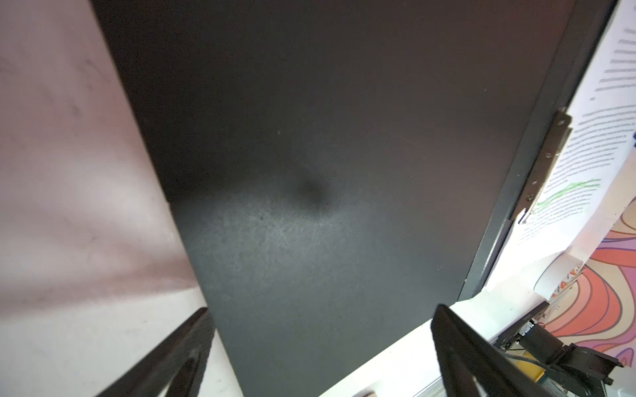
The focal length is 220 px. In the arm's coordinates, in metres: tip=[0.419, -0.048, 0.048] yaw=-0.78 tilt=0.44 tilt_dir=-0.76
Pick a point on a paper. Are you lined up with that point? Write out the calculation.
Paper: at (581, 184)
Where the gripper would land: (289, 267)
Offset right in the image ≈ 0.395 m
Offset up in the image ≈ -0.025 m (measured parallel to the ground, though from here the point appears above the landing spot)
Image right, in the arm's axes = (cos(yaw), sin(yaw)) = (cos(-0.78), sin(-0.78)) = (0.711, -0.703)
Image up, in the arm's axes = (-sin(yaw), cos(yaw)) = (0.703, 0.711)
Move = offset right × image right + offset up × image up = 0.395 × (0.711, -0.703) + (-0.025) × (0.703, 0.711) = (0.263, -0.295) m
New position = tip + move = (0.419, -0.048) + (0.263, -0.295) = (0.682, -0.343) m
Length of the move = √(0.263² + (-0.295)²) = 0.395 m
Lined up (within 0.02 m)? 0.395 ≥ 0.02, so no
